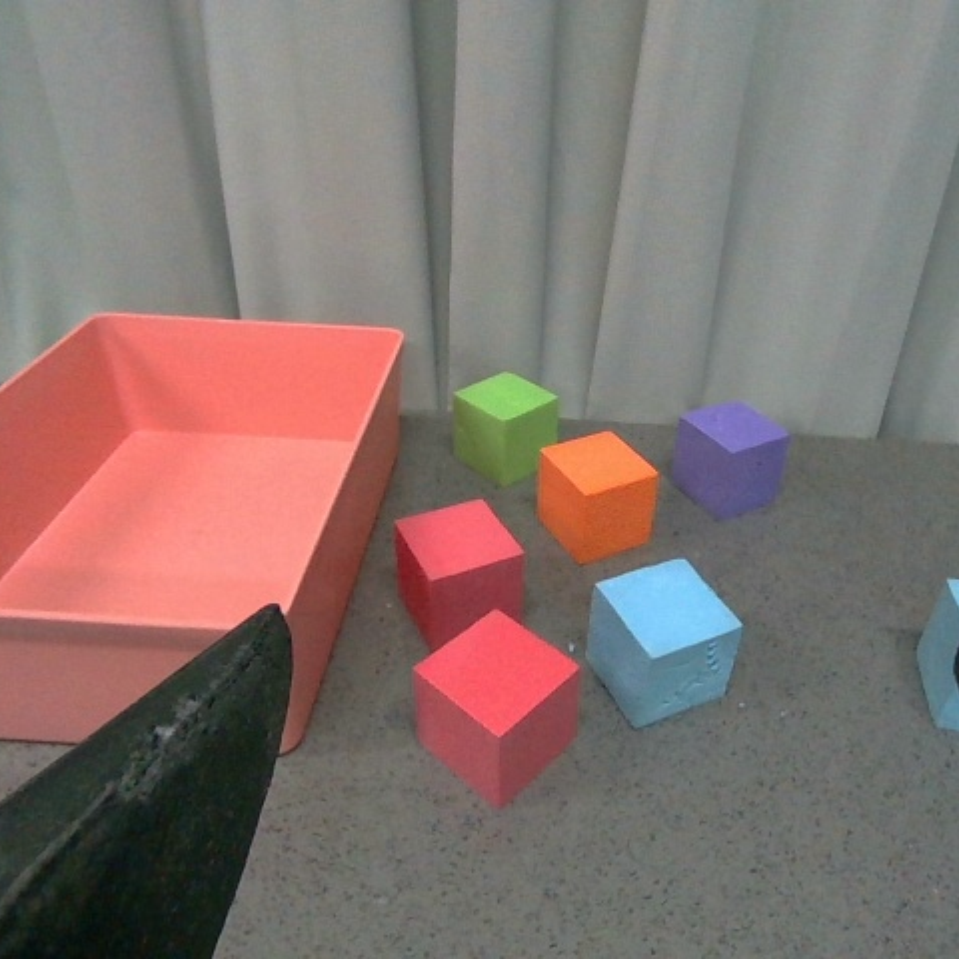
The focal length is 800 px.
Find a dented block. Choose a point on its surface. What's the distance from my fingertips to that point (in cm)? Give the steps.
Where the fingertips would meet: pixel (624, 636), depth ≈ 10.2 cm
Dented block: pixel (498, 694), depth ≈ 37.6 cm
Forward = object depth − fingertip depth = 37.6 − 10.2 = 27.4 cm
Right of the fingertips ≈ -3.2 cm
Down from the fingertips ≈ 7.7 cm
Straight-line distance = √(forward² + right² + down²) = √(27.4² + (-3.2)² + 7.7²) = 28.6 cm
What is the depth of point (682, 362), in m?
0.688
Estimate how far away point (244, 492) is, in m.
0.604
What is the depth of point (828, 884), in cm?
36.9
